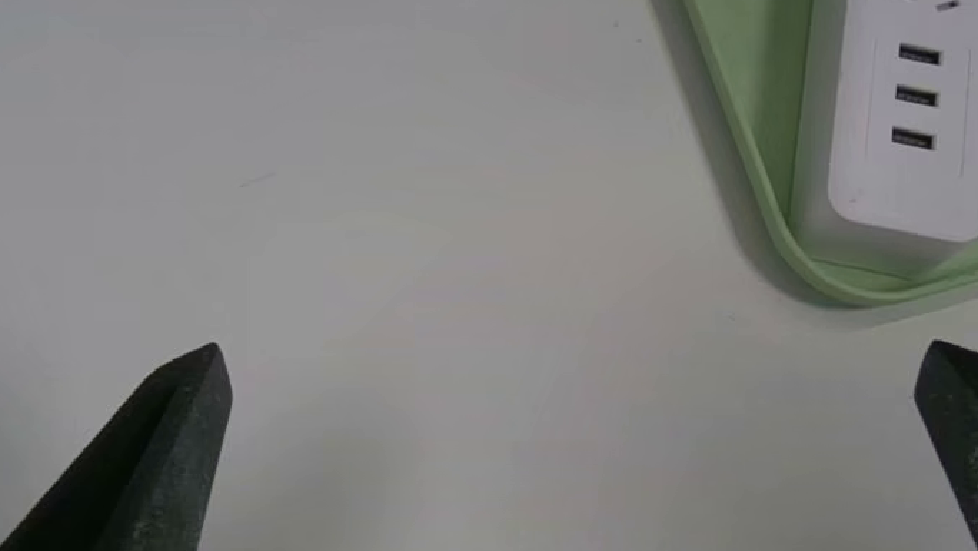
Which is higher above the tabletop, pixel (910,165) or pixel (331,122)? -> Pixel (910,165) is higher.
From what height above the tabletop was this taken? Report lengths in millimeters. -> It's 274 mm up.
